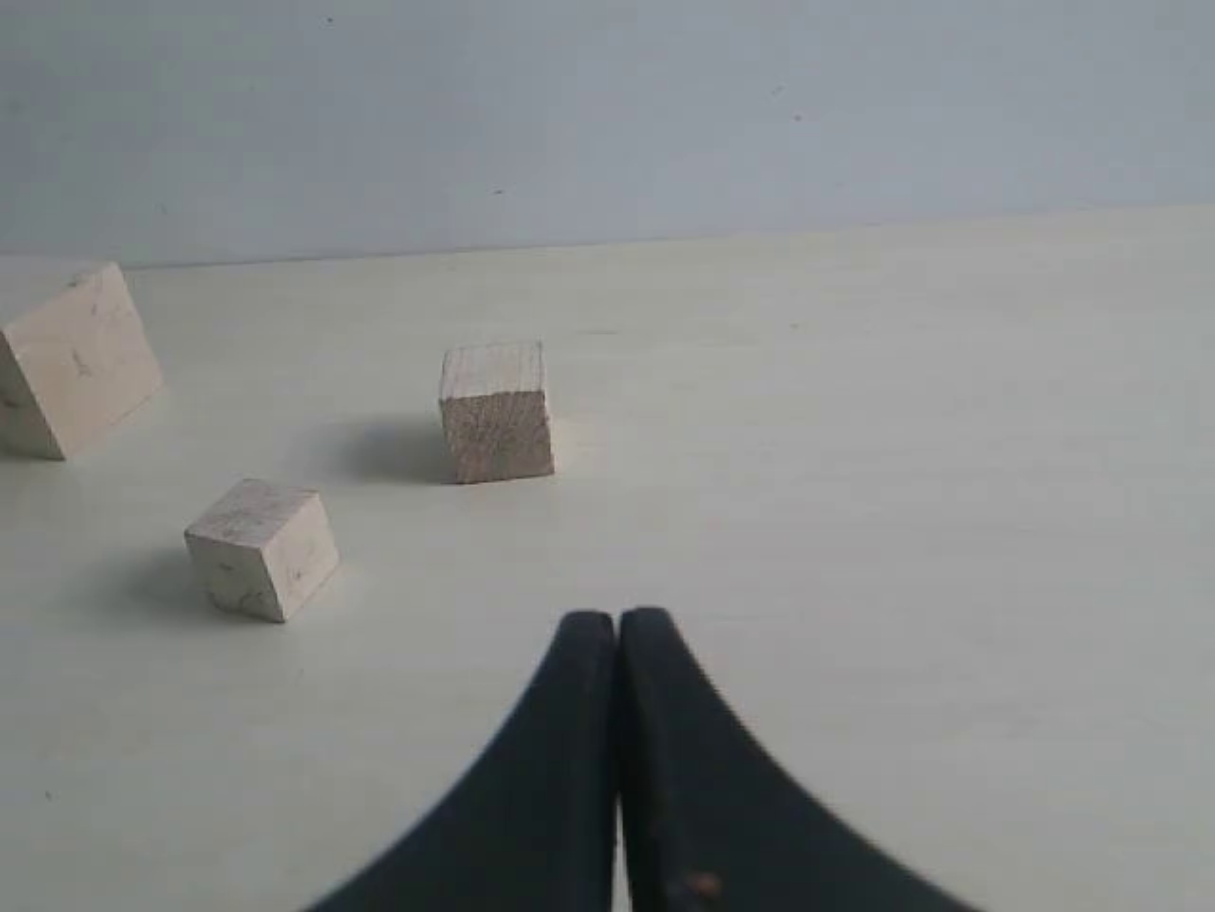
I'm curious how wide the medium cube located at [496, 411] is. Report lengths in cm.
Probably around 5.0 cm.
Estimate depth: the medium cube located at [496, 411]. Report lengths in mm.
Depth: 432 mm.
